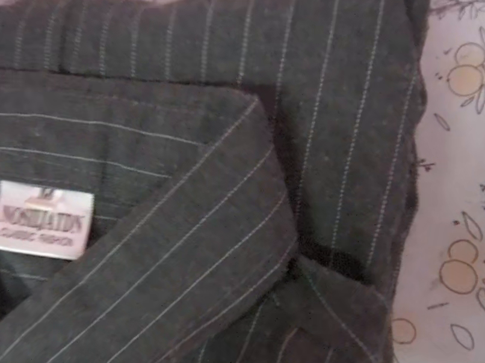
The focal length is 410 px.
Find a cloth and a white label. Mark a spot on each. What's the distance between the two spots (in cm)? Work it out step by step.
Cloth: pixel (211, 327), depth ≈ 11.8 cm
White label: pixel (38, 222), depth ≈ 13.4 cm
Offset across the image ≈ 6.3 cm
Depth offset = 13.4 - 11.8 = 1.6 cm
Straight-line distance = sqrt(offset across the image^2 + depth offset^2) = sqrt(6.3^2 + 1.6^2) = 6.5 cm
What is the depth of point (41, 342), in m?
0.123
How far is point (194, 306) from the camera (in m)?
0.116
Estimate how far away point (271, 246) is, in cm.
11.3
